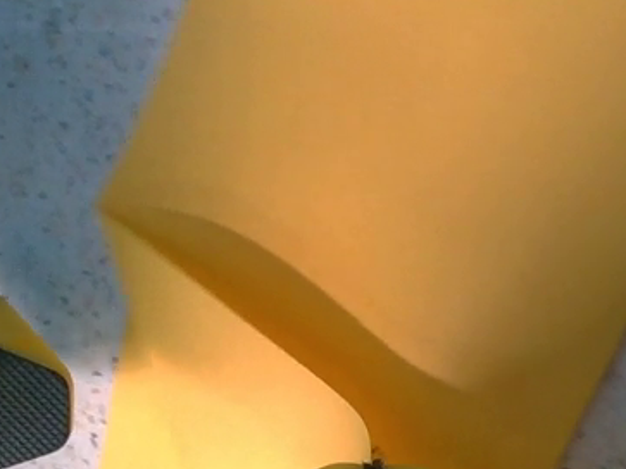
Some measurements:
Work out how far pixel (278, 316) is from the camera's viewpoint. In mm, please. Just the number. 122
How far off is pixel (321, 262) from whoever took this picture in mm? Just the number. 115
What is the depth value of pixel (7, 268) in mm? Just the number. 189
Of pixel (464, 43) and pixel (107, 281), which sits deeper in the scene? pixel (107, 281)
Find the real distance, not the image one, between pixel (464, 43) and pixel (278, 316). In mm, please. Just the number. 57
What's the depth to pixel (95, 133) in mm? Just the number. 155
